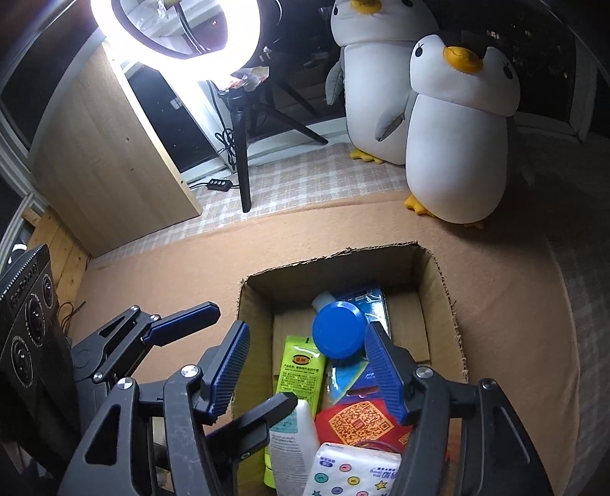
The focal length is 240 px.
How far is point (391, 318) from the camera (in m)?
0.209
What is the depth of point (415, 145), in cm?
18.8
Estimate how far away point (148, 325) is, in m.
0.126
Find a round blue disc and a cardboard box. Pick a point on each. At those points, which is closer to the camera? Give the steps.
Round blue disc: pixel (337, 329), depth ≈ 19.1 cm
Cardboard box: pixel (276, 298), depth ≈ 24.4 cm
Comparison: 19.1 < 24.4
Closer: round blue disc
